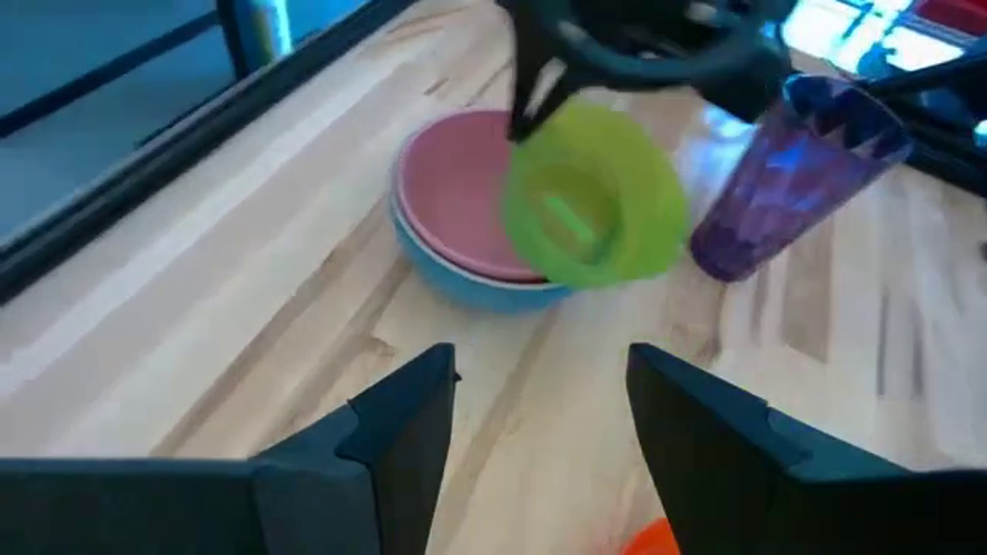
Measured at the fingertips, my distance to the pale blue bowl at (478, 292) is 0.217 meters.
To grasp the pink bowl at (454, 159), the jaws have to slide left.
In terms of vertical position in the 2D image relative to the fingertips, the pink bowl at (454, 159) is further up.
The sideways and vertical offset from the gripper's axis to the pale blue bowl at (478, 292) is 0.023 meters left and 0.060 meters down.
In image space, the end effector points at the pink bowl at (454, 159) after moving up.
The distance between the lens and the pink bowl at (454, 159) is 0.383 meters.
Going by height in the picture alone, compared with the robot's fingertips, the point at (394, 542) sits lower.
